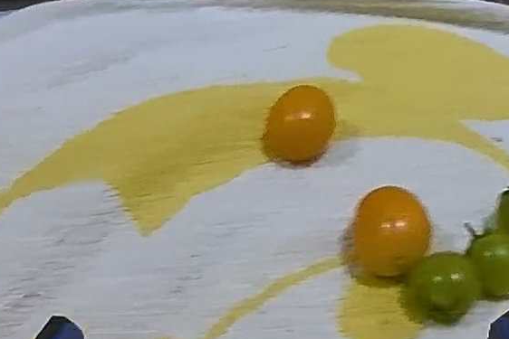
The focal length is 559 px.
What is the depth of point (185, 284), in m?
0.23
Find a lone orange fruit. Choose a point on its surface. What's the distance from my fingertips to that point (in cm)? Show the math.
Where the fingertips would meet: at (283, 311), depth ≈ 13.1 cm
Lone orange fruit: at (299, 123), depth ≈ 28.3 cm
Ahead = object depth - fingertip depth = 28.3 - 13.1 = 15.2 cm
Right of the fingertips ≈ 0.8 cm
Down from the fingertips ≈ -5.7 cm
Total distance = √(ahead² + right² + down²) = √(15.2² + 0.8² + (-5.7)²) = 16.3 cm
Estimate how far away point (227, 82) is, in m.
0.34
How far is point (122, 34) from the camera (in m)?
0.38
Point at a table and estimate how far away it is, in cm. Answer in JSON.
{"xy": [111, 295], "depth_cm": 21.8}
